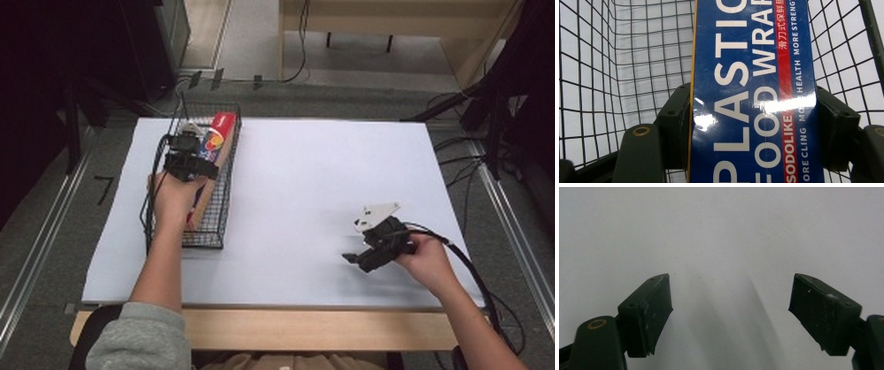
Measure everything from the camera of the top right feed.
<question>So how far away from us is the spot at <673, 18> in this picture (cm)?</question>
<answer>17.5 cm</answer>
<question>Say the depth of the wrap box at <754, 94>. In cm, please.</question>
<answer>7.8 cm</answer>
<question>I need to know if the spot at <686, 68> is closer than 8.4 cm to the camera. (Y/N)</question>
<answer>N</answer>
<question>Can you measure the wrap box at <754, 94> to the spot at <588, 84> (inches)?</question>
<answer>6.0 in</answer>
